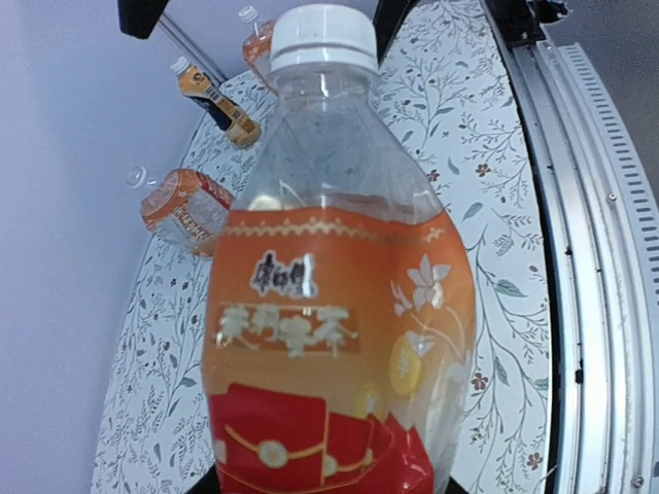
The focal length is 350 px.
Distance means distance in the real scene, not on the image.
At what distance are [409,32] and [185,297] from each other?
2.074 ft

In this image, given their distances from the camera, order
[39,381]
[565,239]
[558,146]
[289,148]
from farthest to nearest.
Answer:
1. [39,381]
2. [558,146]
3. [565,239]
4. [289,148]

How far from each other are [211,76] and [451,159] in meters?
0.797

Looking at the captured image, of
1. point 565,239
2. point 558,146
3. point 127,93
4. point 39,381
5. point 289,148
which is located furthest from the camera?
point 127,93

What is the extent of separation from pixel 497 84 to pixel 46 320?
2.749ft

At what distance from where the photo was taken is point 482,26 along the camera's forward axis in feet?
1.619

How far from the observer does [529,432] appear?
238 mm

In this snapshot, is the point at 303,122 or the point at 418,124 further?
the point at 418,124

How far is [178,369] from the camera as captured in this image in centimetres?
47.7

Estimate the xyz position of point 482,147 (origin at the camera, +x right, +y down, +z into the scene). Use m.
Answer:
(0.192, -0.117, 0.392)

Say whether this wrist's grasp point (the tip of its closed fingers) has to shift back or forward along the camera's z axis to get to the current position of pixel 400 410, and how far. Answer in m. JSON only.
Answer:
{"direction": "back", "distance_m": 0.042}

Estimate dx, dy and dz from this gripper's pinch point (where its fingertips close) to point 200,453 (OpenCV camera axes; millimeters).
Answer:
(-169, 230, 297)

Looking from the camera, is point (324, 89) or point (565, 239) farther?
point (565, 239)

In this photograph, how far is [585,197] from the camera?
30.2 centimetres

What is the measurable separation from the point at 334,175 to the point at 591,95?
47.4 centimetres

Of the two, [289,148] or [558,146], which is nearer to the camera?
[289,148]

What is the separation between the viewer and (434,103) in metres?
0.465

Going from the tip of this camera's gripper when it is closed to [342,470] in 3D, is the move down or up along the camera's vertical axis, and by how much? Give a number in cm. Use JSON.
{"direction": "up", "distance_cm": 1.9}

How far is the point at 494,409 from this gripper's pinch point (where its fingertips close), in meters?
0.247

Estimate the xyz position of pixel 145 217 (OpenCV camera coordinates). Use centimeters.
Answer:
(-25.3, -3.5, 44.8)

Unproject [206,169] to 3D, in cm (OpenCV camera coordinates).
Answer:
(-25.1, -15.4, 69.6)

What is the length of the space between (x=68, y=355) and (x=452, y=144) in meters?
0.734

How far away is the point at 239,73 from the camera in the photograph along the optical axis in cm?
93.3

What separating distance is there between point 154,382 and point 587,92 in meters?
0.765

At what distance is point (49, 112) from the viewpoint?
511mm

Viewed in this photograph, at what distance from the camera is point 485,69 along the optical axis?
0.446 m

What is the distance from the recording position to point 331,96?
0.079 m
